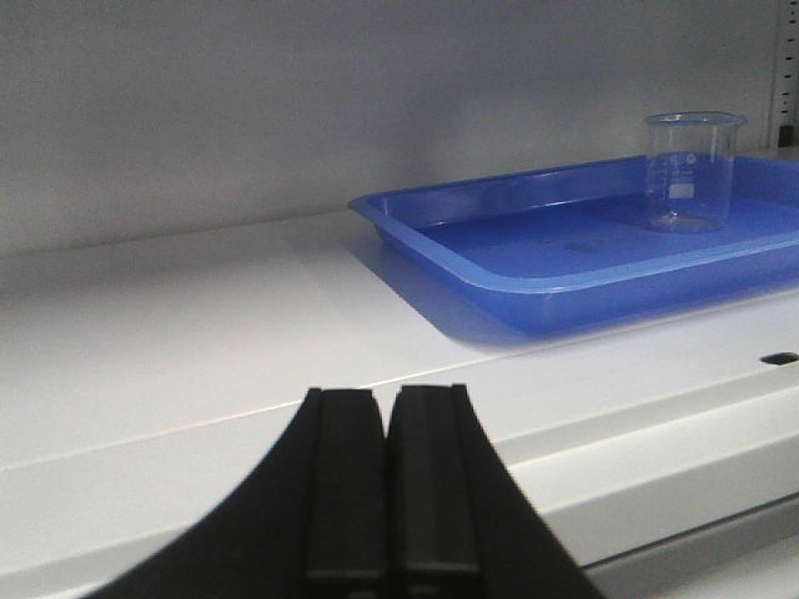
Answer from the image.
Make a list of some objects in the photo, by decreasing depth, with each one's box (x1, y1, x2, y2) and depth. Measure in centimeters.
- clear glass beaker: [645, 111, 747, 233]; 40.9 cm
- blue plastic tray: [350, 157, 799, 334]; 40.4 cm

